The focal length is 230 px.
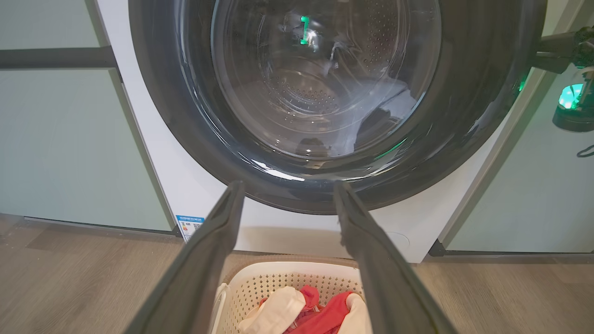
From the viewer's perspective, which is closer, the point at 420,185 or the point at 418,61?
the point at 418,61

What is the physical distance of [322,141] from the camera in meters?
0.389

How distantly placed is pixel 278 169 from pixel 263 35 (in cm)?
20.1

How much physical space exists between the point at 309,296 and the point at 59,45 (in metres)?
0.570

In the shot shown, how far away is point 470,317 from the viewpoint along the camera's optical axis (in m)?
0.488

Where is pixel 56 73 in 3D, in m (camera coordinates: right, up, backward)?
(-0.375, 0.137, -0.342)

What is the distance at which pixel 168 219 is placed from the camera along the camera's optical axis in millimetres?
540

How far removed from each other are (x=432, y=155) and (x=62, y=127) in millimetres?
632

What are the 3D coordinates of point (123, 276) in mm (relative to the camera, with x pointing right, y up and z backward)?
(-435, -295, -564)

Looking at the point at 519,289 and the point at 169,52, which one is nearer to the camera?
the point at 169,52

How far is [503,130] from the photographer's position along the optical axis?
14.25 inches

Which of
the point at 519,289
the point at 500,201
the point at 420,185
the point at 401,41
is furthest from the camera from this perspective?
the point at 519,289

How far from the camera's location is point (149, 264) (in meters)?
0.591

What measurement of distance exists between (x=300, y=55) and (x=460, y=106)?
22.4 centimetres

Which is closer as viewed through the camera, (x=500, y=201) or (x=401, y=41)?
(x=401, y=41)

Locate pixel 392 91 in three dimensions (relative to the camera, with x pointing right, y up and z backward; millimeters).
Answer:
(140, 99, -329)

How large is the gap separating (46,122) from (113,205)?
218 mm

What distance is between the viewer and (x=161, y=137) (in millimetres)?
399

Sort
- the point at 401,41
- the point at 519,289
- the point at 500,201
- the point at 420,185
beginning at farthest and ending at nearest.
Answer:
the point at 519,289, the point at 500,201, the point at 420,185, the point at 401,41

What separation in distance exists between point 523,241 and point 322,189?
524mm

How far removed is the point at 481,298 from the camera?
1.721 feet

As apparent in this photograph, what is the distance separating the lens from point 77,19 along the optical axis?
295mm

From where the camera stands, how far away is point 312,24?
30.2 centimetres
